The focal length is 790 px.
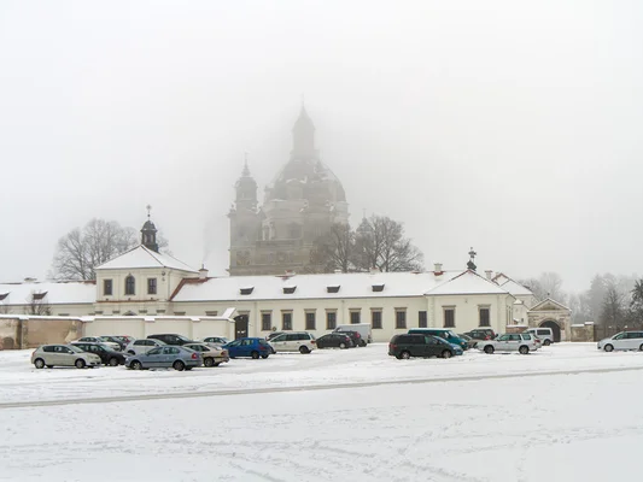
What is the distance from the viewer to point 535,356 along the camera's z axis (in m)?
39.1

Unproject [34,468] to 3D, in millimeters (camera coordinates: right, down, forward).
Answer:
(-4618, 3659, 12879)

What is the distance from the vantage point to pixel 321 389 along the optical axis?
22598 mm

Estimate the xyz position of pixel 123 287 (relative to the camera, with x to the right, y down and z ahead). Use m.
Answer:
(-16.71, 3.93, 67.48)

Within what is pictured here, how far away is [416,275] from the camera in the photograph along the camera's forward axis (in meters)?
67.4

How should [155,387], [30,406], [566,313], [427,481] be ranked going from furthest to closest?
[566,313]
[155,387]
[30,406]
[427,481]

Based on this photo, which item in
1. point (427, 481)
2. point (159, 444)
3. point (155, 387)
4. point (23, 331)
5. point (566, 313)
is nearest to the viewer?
point (427, 481)

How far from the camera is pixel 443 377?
2606cm

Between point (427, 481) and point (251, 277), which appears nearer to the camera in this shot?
point (427, 481)

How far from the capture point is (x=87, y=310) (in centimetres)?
6855

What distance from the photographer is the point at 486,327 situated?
61.4m

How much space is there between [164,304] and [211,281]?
4.89 meters

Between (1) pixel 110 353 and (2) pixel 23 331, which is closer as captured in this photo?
(1) pixel 110 353

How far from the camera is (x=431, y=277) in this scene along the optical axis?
66.7 metres

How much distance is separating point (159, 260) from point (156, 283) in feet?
6.55

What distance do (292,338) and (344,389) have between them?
2464 cm

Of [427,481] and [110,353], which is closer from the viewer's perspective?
[427,481]

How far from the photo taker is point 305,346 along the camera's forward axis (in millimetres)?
46247

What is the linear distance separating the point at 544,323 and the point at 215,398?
4478 cm

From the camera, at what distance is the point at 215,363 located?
34602 millimetres

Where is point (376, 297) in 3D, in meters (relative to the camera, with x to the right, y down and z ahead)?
(4.56, 4.61, 65.11)

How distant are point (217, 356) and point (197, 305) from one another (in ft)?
109

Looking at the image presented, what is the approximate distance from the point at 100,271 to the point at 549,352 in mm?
39776
